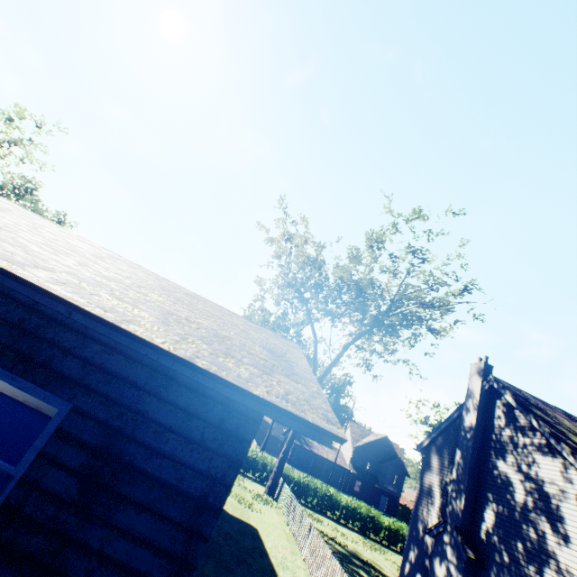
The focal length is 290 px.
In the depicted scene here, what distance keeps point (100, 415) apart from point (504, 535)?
16.3 metres

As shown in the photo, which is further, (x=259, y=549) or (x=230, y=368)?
(x=259, y=549)

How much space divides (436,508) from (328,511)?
1207cm

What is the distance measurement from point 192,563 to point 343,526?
1037 inches

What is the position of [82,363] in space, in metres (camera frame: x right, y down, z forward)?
(-2.52, 0.92, 3.54)

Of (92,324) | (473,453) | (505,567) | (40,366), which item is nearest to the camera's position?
(92,324)

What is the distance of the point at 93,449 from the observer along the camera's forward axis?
3.24 meters

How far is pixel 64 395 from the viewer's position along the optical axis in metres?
3.38

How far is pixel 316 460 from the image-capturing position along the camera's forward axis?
49.3 m

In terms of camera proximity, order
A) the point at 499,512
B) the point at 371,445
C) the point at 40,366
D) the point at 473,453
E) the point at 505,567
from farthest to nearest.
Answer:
the point at 371,445 > the point at 473,453 > the point at 499,512 > the point at 505,567 > the point at 40,366

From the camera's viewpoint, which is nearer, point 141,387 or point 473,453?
point 141,387

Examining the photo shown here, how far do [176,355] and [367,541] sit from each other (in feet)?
91.1

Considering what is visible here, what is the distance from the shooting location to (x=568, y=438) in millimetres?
11641

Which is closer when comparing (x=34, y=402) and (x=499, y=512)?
(x=34, y=402)

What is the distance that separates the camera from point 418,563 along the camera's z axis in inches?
589

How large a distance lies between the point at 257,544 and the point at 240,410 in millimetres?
12329

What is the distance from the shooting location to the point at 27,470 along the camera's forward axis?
308 cm

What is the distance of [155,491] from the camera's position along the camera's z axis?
3.20 metres

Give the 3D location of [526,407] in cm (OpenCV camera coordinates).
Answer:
(1063, 534, 1291)

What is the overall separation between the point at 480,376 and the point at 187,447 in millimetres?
17656

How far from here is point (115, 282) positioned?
4.43m

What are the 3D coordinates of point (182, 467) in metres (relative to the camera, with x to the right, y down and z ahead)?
(-1.22, 2.06, 3.32)

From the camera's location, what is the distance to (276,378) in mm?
3420
